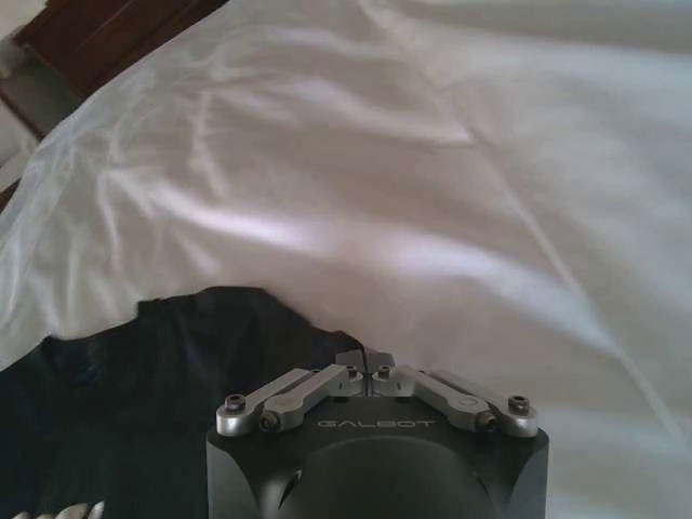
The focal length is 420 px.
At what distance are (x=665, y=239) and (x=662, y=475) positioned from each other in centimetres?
11.1

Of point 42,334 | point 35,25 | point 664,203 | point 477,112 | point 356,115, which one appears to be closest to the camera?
point 664,203

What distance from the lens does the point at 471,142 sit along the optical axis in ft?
1.062

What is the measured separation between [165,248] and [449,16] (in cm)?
40.3

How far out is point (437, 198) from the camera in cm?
31.9

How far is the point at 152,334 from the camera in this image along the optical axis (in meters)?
0.432

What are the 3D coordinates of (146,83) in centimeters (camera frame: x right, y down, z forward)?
(-47.8, -44.1, 103.4)

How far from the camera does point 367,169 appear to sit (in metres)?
0.386

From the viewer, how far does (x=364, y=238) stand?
34.2 cm

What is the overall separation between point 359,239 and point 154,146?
53.9cm

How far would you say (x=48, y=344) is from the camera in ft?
1.700

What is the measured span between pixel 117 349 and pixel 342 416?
0.402m

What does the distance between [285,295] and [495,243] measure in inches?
6.95

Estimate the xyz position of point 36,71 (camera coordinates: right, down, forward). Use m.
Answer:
(-1.829, -1.148, 2.522)

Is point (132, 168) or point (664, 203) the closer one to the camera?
point (664, 203)

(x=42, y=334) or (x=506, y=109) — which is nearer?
(x=506, y=109)

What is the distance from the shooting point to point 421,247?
1.002ft

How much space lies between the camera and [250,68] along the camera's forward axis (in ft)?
2.294

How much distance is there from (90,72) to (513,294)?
10.047 feet

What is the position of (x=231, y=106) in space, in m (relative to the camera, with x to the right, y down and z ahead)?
(-0.164, -0.235, 0.635)

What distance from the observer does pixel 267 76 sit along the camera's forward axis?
2.105 feet

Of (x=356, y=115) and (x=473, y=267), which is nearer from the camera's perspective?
(x=473, y=267)

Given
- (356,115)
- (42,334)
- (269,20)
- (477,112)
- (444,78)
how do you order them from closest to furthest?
(477,112)
(444,78)
(356,115)
(42,334)
(269,20)
